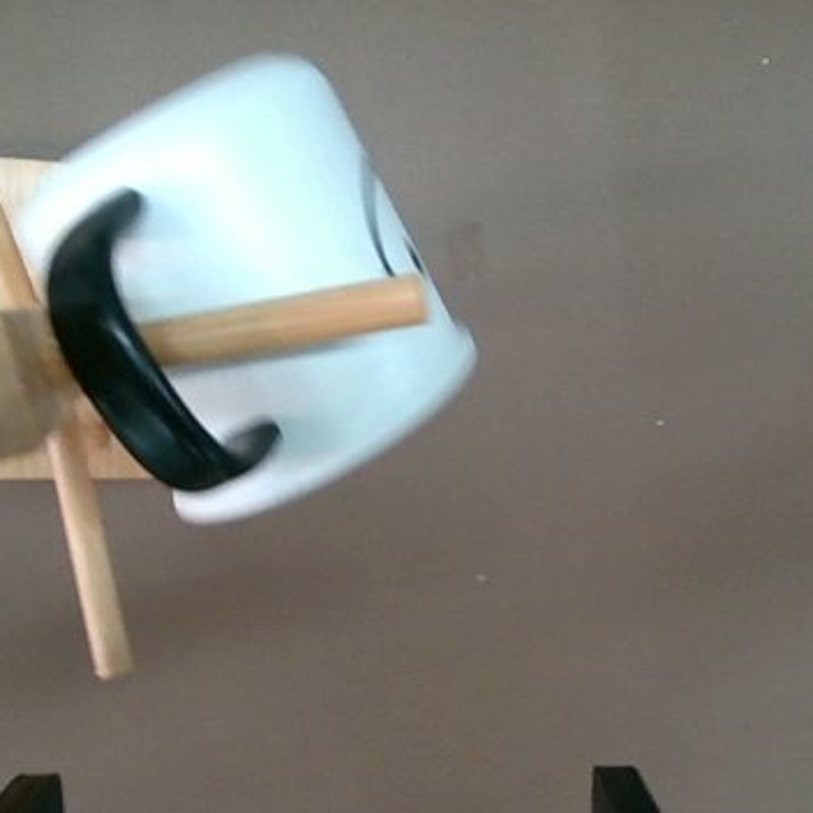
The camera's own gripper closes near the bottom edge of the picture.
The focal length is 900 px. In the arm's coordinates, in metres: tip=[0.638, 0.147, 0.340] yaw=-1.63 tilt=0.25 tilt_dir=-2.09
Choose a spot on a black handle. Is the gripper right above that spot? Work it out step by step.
Black handle: pixel (102, 349)
Going straight down, the gripper lands at: (233, 449)
Error right in the image: about -0.037 m
Error up in the image: about 0.080 m
Image right, in the arm's axes = (cos(yaw), sin(yaw)) = (cos(-1.63), sin(-1.63)) = (-0.059, -0.998)
Image up, in the arm's axes = (-sin(yaw), cos(yaw)) = (0.998, -0.059)
Move = error right * image right + error up * image up = -0.037 * (-0.059, -0.998) + 0.080 * (0.998, -0.059) = (0.082, 0.032) m
Target = tip + move = (0.638, 0.147) + (0.082, 0.032) = (0.720, 0.179) m
Length of the move = sqrt(0.082^2 + 0.032^2) = 0.088 m
Lined up (within 0.02 m)? 0.088 >= 0.02, so no
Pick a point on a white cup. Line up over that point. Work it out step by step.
White cup: pixel (252, 176)
Going straight down, the gripper lands at: (233, 449)
Error right in the image: about -0.005 m (measured parallel to the ground, though from here the point appears right of the landing spot)
Error up in the image: about 0.115 m
Image right, in the arm's axes = (cos(yaw), sin(yaw)) = (cos(-1.63), sin(-1.63)) = (-0.059, -0.998)
Image up, in the arm's axes = (-sin(yaw), cos(yaw)) = (0.998, -0.059)
Move = error right * image right + error up * image up = -0.005 * (-0.059, -0.998) + 0.115 * (0.998, -0.059) = (0.115, -0.002) m
Target = tip + move = (0.638, 0.147) + (0.115, -0.002) = (0.753, 0.145) m
Length of the move = sqrt(0.115^2 + (-0.002)^2) = 0.115 m
Lined up before moving (within 0.02 m)? 0.115 >= 0.02, so no
